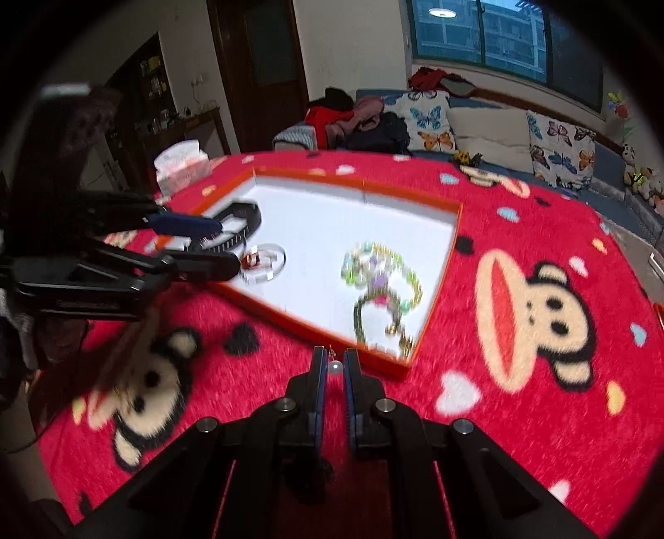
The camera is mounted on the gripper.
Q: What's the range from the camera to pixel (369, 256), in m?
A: 0.235
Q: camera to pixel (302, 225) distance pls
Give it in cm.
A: 28.1
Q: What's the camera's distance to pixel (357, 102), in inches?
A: 53.0
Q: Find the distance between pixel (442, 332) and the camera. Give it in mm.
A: 179
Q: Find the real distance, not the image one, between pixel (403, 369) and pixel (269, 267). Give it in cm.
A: 15.8
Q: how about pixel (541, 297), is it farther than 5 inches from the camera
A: yes
